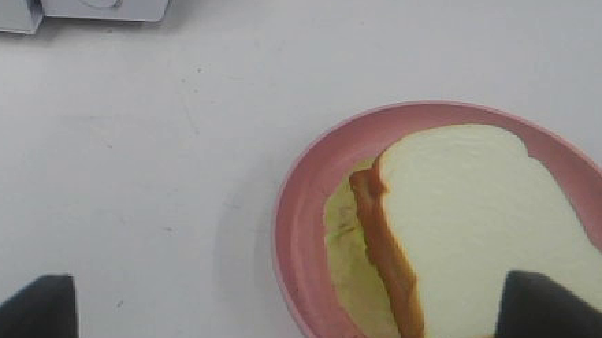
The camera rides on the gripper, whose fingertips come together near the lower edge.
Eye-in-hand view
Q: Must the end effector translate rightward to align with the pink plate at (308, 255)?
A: Yes
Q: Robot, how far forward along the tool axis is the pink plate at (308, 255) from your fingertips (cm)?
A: About 24.7cm
